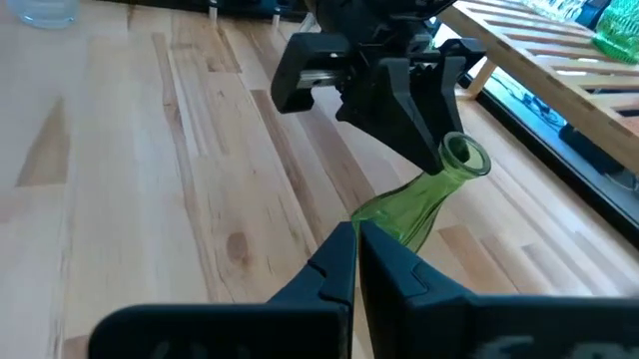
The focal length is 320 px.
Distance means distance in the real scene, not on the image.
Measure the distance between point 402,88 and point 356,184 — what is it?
16.1cm

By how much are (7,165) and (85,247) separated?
10.5 cm

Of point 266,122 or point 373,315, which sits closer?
point 373,315

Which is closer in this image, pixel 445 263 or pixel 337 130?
pixel 445 263

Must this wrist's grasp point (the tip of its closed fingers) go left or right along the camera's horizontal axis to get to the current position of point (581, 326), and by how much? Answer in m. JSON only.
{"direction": "right", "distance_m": 0.017}

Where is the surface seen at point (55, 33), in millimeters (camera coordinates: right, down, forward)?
(-324, -176, 384)

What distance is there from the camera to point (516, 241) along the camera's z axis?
0.35m

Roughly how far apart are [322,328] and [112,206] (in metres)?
0.28

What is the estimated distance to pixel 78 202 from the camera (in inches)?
9.75

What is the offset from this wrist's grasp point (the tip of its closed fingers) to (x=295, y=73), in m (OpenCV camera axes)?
(-0.028, -0.079, 0.074)

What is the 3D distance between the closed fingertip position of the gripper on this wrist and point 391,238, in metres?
0.02

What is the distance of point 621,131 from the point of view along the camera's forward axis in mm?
207

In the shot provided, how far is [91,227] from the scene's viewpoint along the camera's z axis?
0.24 meters

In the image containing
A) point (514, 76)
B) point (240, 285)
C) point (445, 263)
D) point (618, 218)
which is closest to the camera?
point (240, 285)

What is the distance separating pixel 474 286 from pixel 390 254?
264 mm

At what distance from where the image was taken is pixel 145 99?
0.35m

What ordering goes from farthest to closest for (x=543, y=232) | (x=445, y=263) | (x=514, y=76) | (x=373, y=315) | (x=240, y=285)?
(x=543, y=232) > (x=445, y=263) > (x=514, y=76) > (x=240, y=285) > (x=373, y=315)

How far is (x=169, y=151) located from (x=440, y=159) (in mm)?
247

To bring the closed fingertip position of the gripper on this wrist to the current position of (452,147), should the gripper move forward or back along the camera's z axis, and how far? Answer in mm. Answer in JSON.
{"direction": "forward", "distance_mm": 97}

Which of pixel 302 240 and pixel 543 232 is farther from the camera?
pixel 543 232

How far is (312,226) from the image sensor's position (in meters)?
0.29

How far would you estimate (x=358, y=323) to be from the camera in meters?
0.24

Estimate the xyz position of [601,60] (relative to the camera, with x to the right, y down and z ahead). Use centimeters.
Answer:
(28.6, -12.4, 33.2)

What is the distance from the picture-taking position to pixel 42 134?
282 mm

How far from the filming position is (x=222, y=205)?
0.28 m

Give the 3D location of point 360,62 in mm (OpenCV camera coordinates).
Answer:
(22, -73, 201)

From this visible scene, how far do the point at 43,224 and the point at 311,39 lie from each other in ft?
0.75
